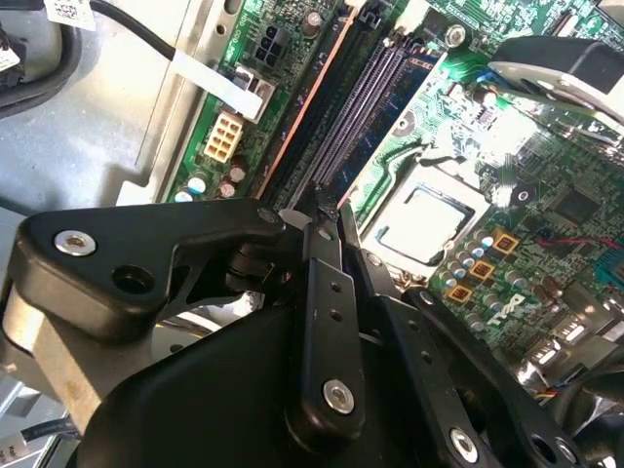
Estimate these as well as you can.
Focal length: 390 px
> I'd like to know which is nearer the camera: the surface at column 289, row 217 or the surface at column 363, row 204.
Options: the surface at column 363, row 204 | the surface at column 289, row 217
the surface at column 289, row 217
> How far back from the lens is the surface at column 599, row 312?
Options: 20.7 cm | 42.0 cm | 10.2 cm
20.7 cm
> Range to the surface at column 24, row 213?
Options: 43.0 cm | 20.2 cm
20.2 cm
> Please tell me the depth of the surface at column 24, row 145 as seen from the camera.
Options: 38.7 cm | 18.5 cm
18.5 cm
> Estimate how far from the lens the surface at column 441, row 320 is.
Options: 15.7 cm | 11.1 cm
11.1 cm
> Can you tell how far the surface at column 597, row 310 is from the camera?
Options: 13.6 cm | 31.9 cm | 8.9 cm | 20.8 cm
20.8 cm
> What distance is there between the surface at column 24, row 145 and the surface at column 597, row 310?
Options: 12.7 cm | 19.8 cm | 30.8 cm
30.8 cm
